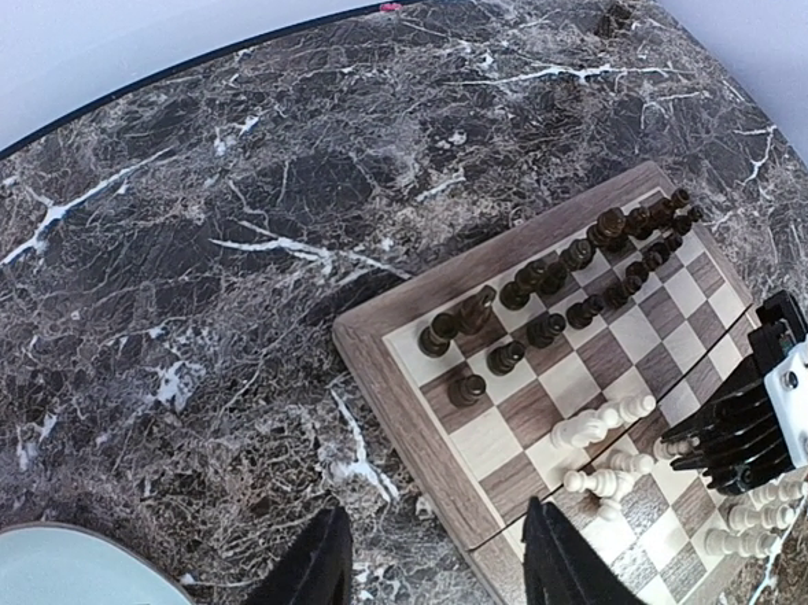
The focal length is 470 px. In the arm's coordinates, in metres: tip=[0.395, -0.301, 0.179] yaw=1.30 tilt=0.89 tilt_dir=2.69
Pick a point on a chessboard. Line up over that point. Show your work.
Chessboard: at (480, 457)
Where the gripper would land: (373, 504)
Offset right in the picture ≈ 0.053 m
Offset up in the picture ≈ 0.025 m
Picture right, in the arm's axes = (cos(yaw), sin(yaw)) = (cos(1.30), sin(1.30)) = (0.267, 0.964)
Picture up, in the arm's axes = (-sin(yaw), cos(yaw)) = (-0.964, 0.267)
Move = offset right · picture right + offset up · picture up = 0.053 · (0.267, 0.964) + 0.025 · (-0.964, 0.267) = (-0.010, 0.058) m
Target = tip + move = (0.395, -0.301) + (-0.010, 0.058) = (0.385, -0.243) m
Distance to move = √((-0.010)² + 0.058²) = 0.059 m
Lined up already (within 0.02 m)? 0.059 ≥ 0.02, so no
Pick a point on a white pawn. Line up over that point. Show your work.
White pawn: at (742, 516)
Where the gripper would land: (373, 504)
Offset right in the picture ≈ 0.231 m
Offset up in the picture ≈ -0.032 m
Picture right, in the arm's axes = (cos(yaw), sin(yaw)) = (cos(1.30), sin(1.30)) = (0.267, 0.964)
Picture up, in the arm's axes = (-sin(yaw), cos(yaw)) = (-0.964, 0.267)
Move = offset right · picture right + offset up · picture up = 0.231 · (0.267, 0.964) + (-0.032) · (-0.964, 0.267) = (0.093, 0.214) m
Target = tip + move = (0.395, -0.301) + (0.093, 0.214) = (0.488, -0.087) m
Distance to move = √(0.093² + 0.214²) = 0.233 m
Lined up already (within 0.02 m)? 0.233 ≥ 0.02, so no
